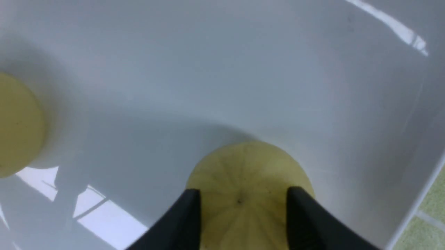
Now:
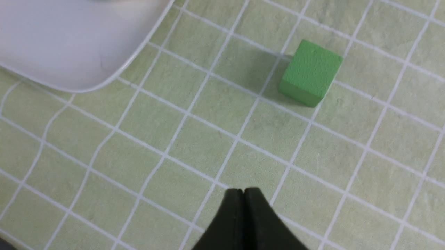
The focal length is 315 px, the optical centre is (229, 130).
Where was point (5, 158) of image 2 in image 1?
out of view
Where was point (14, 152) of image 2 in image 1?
out of view
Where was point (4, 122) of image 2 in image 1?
out of view
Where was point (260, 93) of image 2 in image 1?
out of view
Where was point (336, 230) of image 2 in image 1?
out of view
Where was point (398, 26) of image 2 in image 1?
out of view
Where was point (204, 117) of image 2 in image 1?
out of view
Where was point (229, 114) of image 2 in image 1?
out of view
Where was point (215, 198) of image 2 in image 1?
out of view
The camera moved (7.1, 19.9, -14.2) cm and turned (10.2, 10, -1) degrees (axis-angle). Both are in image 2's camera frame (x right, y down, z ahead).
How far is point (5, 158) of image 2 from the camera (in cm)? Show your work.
Same point in image 1: out of view, so can't triangulate
Depth by eye ≈ 27.6 cm
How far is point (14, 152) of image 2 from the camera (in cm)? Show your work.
Same point in image 1: out of view, so can't triangulate
Depth by eye ≈ 27.6 cm
